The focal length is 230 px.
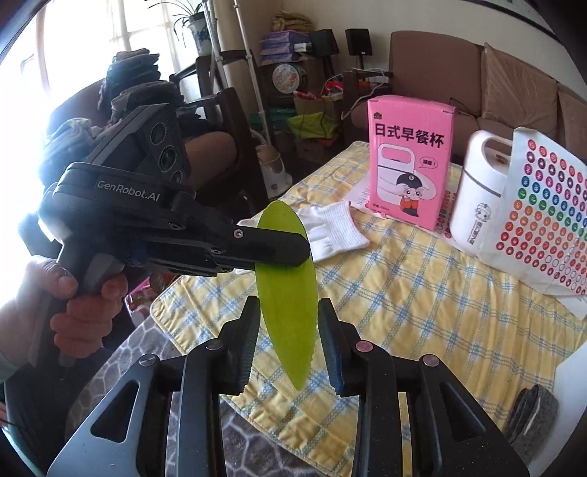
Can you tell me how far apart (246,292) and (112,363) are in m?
0.203

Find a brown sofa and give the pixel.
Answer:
[495,81]

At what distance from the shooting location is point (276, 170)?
3.677ft

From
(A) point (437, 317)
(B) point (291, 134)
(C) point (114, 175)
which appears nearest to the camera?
(C) point (114, 175)

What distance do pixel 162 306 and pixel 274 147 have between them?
1.188 meters

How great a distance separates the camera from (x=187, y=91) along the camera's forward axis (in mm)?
984

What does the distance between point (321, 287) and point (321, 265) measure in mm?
31

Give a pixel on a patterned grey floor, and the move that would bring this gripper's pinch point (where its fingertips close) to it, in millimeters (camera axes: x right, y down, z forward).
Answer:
(121,367), offset (-197, 109, 52)

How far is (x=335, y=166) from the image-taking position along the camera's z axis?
0.412 metres

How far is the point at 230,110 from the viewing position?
687 millimetres

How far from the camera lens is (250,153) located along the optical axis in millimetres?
817

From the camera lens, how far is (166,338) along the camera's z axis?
0.682ft

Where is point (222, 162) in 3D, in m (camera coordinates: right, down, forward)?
(-0.230, -0.284, 0.731)

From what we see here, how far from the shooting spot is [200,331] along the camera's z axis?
21.0cm

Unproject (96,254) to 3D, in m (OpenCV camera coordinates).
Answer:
(-0.105, 0.006, 0.091)

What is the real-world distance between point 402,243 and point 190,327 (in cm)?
26.2

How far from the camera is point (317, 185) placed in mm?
367

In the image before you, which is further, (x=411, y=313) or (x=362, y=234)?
(x=362, y=234)

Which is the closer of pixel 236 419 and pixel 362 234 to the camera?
pixel 236 419
